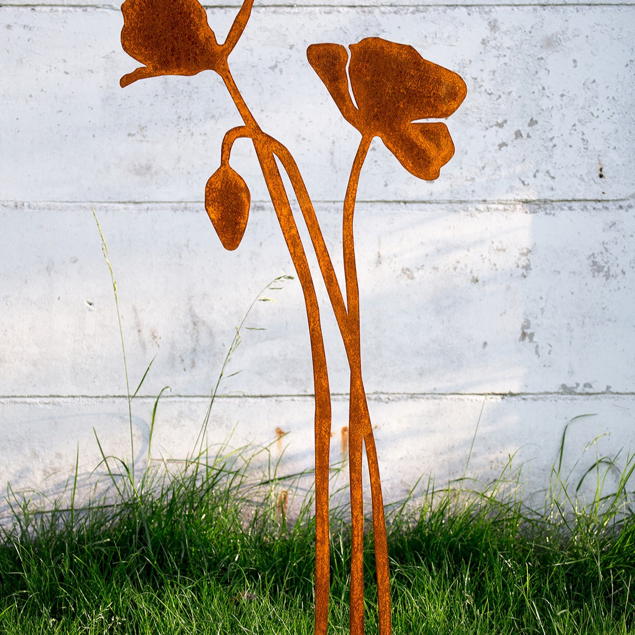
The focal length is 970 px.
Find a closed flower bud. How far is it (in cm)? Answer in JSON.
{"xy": [228, 205], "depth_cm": 146.5}
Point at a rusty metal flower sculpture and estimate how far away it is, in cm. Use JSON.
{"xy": [393, 98], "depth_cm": 143.6}
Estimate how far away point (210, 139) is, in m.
2.049
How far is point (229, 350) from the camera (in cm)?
205.0
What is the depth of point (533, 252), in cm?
208.3
